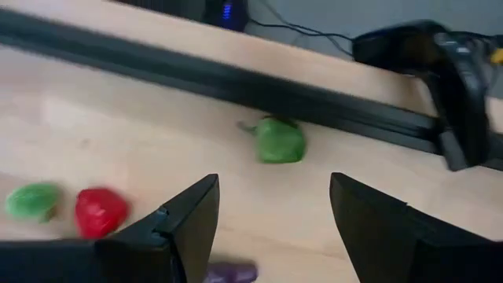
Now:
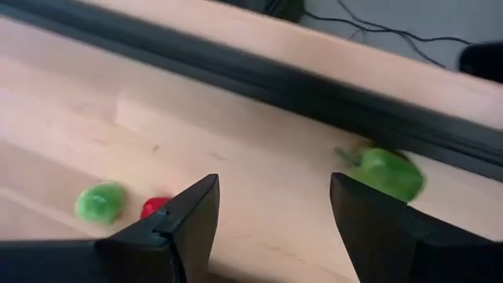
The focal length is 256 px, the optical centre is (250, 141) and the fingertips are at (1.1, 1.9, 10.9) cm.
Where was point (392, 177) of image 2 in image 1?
[279, 139]
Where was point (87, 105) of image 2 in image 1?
[11, 108]
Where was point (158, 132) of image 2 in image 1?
[87, 128]
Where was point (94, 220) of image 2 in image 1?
[26, 218]
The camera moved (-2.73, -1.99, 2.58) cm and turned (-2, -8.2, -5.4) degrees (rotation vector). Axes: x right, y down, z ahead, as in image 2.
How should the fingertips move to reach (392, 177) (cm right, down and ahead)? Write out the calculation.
In image 1: (279, 139)
Lens distortion: small
Corrected for the turn = (279, 139) rotated by (2, 8.2, 5.4) degrees = (317, 134)
Parallax in x = 317 - 392 = -75 px
Pixels from centre = 317 - 250 = 67 px
Depth = (focal length × move right - pixels from centre × move ahead) / parallax = (256 × (-2.73) - 67 × 2.58) / (-75) = (-698.88 - 172.86) / (-75) = -871.74 / (-75) = 11.6 cm
Right of the camera = (x - centre x) × depth / focal length = (392 - 250) × 11.6 / 256 = 6.4 cm
Down from the camera = (y - centre y) × depth / focal length = (177 - 141) × 11.6 / 256 = 1.6 cm
From the fingertips = (right, down, depth) - fingertips = (6.4, 1.6, 11.6) - (1.1, 1.9, 10.9) = (5.3, -0.3, 0.7) cm
Between the fingers? no
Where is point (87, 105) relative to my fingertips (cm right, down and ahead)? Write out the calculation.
In image 1: (11, 108)
Lens distortion: small
Corrected for the turn = (11, 108) rotated by (2, 8.2, 5.4) degrees = (75, 85)
Parallax in y = 85 - 105 = -20 px
Pixels from centre = 85 - 141 = -56 px
Depth = (focal length × move down - pixels from centre × move ahead) / parallax = (256 × (-1.99) - (-56) × 2.58) / (-20) = (-509.44 - (-144.48)) / (-20) = -364.96 / (-20) = 18.2 cm
Right of the camera = (x - centre x) × depth / focal length = (87 - 250) × 18.2 / 256 = -11.6 cm
Down from the camera = (y - centre y) × depth / focal length = (105 - 141) × 18.2 / 256 = -2.6 cm
From the fingertips = (right, down, depth) - fingertips = (-11.6, -2.6, 18.2) - (1.1, 1.9, 10.9) = (-12.7, -4.5, 7.3) cm
Between the fingers? no
